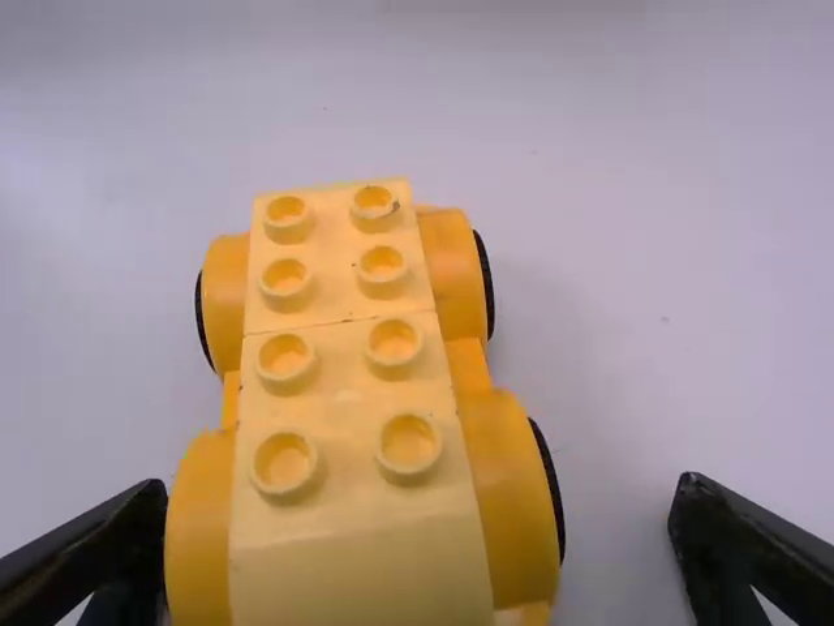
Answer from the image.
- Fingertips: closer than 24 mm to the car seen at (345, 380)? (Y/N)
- N
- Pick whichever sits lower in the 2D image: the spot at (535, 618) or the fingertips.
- the spot at (535, 618)
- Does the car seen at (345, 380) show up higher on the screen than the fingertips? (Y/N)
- Y
